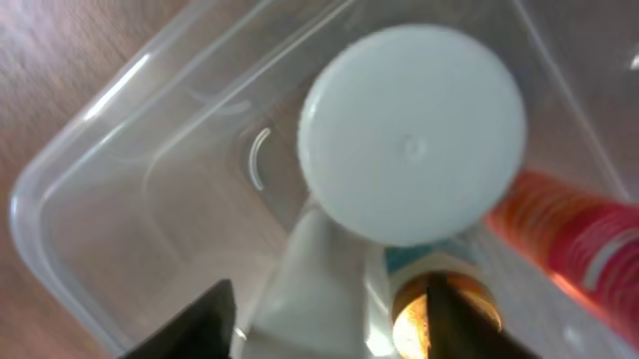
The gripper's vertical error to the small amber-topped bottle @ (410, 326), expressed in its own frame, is 28 mm down.
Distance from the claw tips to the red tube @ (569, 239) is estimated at 68 mm.
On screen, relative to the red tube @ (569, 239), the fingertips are lower.
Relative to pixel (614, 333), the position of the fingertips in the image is higher.
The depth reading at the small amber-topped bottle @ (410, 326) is 119 mm.
